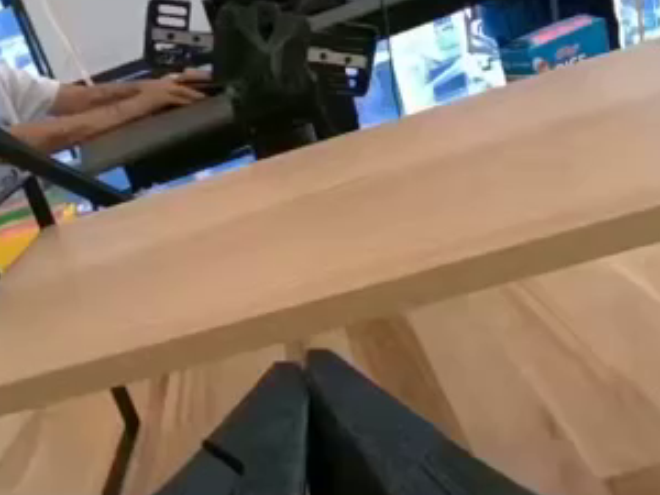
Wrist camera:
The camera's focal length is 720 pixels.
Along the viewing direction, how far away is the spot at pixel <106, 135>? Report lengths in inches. 47.9 inches
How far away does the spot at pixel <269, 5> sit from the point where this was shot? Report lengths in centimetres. 55.7 centimetres
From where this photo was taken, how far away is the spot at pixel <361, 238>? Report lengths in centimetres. 25.2 centimetres
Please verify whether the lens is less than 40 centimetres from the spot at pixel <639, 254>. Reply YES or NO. NO
